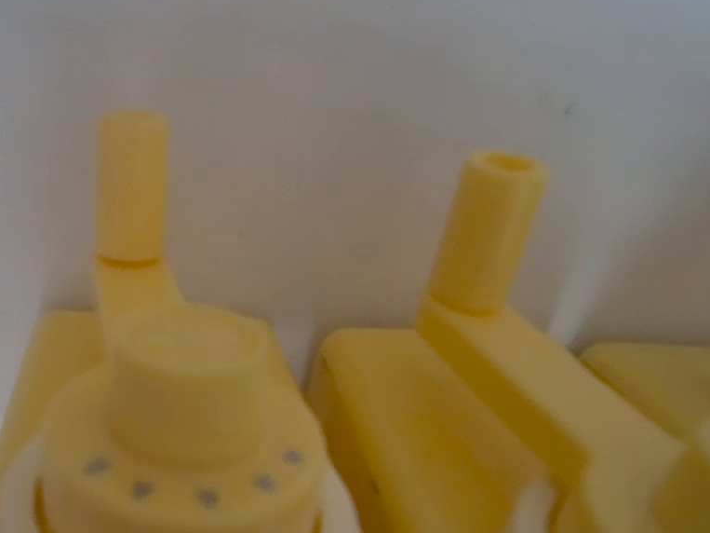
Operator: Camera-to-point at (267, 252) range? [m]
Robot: roughly 0.118 metres
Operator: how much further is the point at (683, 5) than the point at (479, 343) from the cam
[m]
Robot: roughly 0.026 metres
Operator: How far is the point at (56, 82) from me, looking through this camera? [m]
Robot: roughly 0.096 metres
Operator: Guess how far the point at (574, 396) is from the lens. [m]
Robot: roughly 0.089 metres
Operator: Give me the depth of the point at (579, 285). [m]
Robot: roughly 0.141 metres
